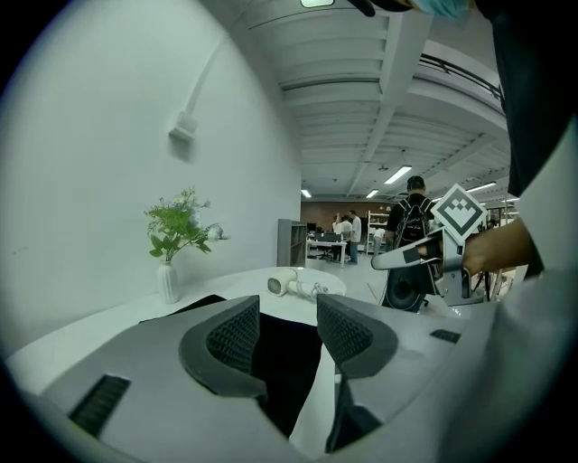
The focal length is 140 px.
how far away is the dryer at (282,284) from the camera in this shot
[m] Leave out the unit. 0.43
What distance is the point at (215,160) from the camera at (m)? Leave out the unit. 0.56
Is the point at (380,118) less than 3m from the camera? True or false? true
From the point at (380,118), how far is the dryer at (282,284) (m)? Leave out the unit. 2.69
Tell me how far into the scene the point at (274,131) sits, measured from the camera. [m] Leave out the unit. 1.14
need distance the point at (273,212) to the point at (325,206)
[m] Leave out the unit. 4.02
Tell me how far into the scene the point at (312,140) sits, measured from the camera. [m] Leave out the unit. 2.57
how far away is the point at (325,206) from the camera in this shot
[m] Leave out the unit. 4.92
